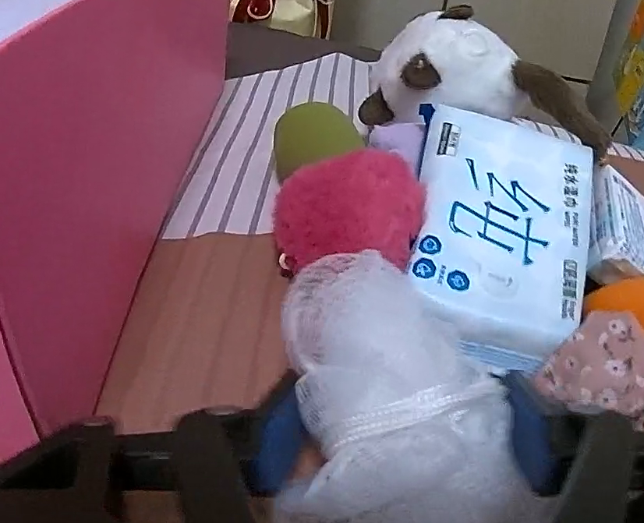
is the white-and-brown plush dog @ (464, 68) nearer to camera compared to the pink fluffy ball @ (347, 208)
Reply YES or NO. NO.
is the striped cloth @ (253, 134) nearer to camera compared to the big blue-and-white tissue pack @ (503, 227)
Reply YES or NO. NO.
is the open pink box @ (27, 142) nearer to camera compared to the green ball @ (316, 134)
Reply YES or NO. YES.
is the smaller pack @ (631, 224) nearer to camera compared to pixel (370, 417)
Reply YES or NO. NO.
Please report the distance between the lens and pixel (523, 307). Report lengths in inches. Roughly 7.2 inches.
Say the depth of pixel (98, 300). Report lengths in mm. Roughly 156 millimeters.
